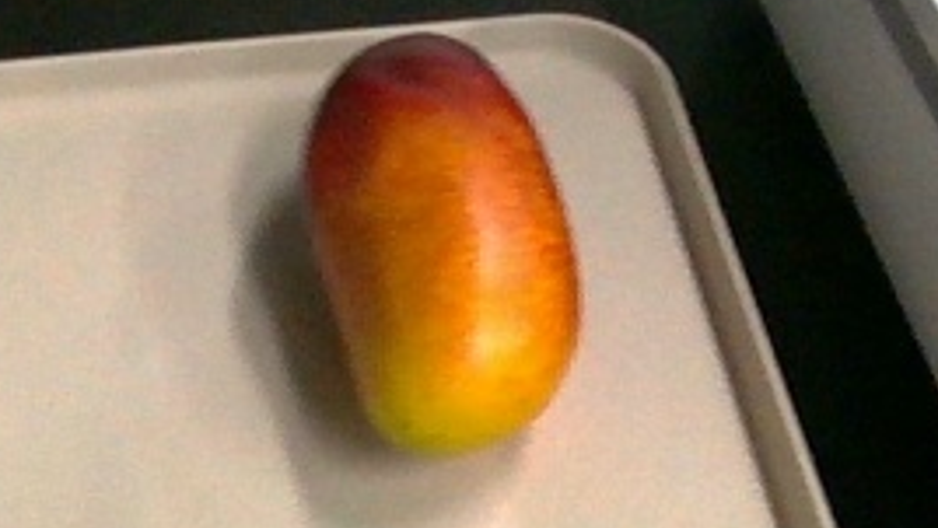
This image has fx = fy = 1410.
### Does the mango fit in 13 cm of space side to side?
Yes.

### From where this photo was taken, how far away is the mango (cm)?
Roughly 31.1 cm from the viewpoint.

